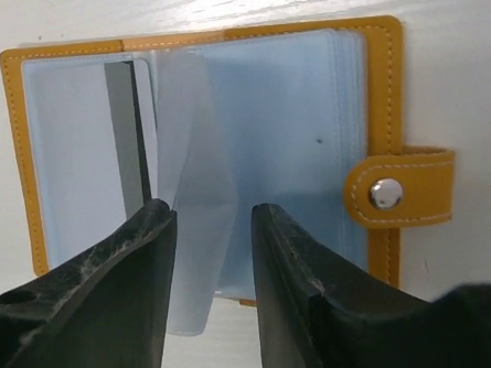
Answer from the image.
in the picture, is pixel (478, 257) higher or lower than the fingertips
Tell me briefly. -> In the picture, pixel (478, 257) appears lower than the fingertips.
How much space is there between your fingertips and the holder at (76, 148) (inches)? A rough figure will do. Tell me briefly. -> Looks like 3 inches.
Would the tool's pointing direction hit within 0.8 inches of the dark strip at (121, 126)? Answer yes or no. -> no
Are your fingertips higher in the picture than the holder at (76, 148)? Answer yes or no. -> No.
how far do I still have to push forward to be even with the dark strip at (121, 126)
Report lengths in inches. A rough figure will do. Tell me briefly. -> Roughly 2 inches.
